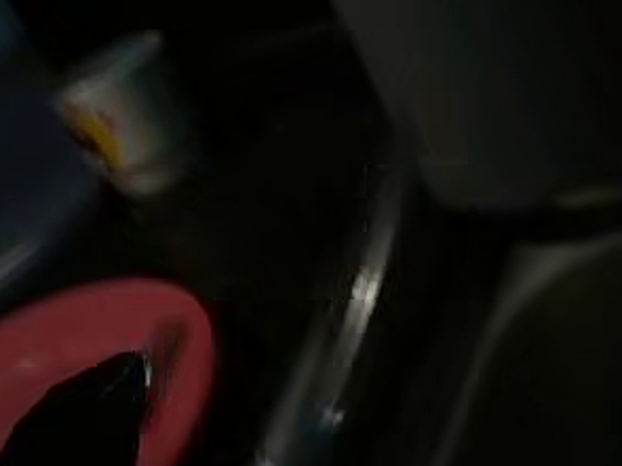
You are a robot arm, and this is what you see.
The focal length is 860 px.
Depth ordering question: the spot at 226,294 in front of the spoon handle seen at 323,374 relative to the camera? Nope
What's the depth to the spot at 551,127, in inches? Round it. 13 in
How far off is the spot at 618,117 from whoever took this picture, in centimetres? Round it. 35 cm
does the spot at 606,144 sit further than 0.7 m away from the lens Nope
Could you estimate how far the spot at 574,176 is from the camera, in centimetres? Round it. 35 cm
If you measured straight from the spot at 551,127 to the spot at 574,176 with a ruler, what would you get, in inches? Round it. 1 in
